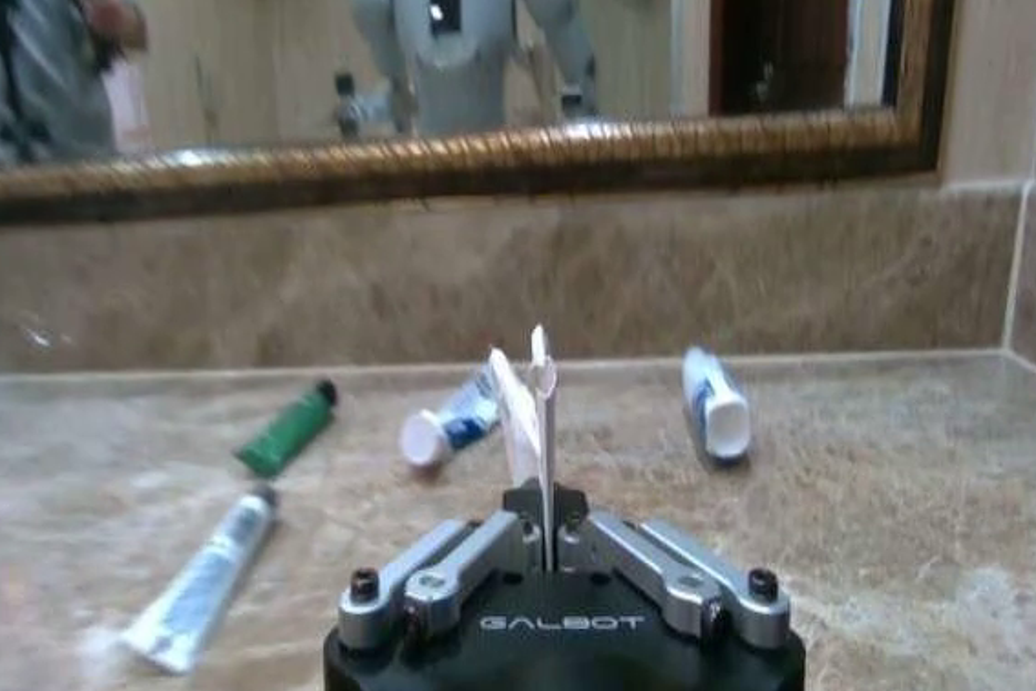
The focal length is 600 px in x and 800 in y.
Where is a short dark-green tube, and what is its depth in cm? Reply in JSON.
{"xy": [287, 430], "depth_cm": 48.7}
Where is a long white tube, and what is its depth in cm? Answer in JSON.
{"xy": [205, 574], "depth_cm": 34.2}
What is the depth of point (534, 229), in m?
0.594
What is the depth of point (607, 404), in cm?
53.4
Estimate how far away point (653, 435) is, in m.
0.482
